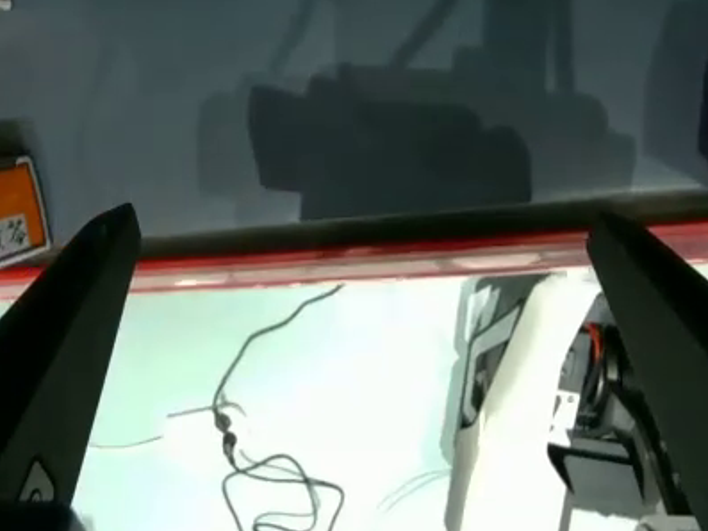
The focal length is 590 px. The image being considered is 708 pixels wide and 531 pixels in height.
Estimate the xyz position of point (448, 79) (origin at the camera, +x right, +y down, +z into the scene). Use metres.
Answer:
(0.028, -0.056, 0.178)

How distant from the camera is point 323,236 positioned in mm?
199

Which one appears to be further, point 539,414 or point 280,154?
point 539,414

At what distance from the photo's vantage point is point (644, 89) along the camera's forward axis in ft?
0.56

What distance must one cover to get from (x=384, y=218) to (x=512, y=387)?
2.471ft

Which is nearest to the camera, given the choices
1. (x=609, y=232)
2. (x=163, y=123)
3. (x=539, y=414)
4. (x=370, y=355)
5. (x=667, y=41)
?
(x=609, y=232)

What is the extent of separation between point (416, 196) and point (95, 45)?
0.12 meters

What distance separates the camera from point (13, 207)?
198 millimetres

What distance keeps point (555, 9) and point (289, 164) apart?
9.1 centimetres

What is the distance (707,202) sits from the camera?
181 millimetres

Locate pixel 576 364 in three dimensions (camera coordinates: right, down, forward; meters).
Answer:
(0.326, 0.145, 0.886)

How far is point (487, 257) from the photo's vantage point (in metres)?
0.19

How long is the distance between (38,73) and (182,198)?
0.07 metres

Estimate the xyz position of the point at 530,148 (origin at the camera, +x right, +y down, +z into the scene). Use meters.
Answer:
(0.053, -0.035, 0.179)

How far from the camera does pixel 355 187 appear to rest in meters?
0.19

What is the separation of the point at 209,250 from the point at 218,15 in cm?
7.8

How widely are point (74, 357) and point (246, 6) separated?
0.13m

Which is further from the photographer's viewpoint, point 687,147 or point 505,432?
point 505,432

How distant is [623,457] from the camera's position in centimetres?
89.6

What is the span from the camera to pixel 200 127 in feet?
0.63

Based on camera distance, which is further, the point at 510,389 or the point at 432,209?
the point at 510,389

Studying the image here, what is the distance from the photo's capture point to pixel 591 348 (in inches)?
34.70

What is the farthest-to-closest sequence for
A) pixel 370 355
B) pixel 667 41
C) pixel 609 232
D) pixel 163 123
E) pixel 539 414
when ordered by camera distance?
pixel 370 355
pixel 539 414
pixel 163 123
pixel 667 41
pixel 609 232
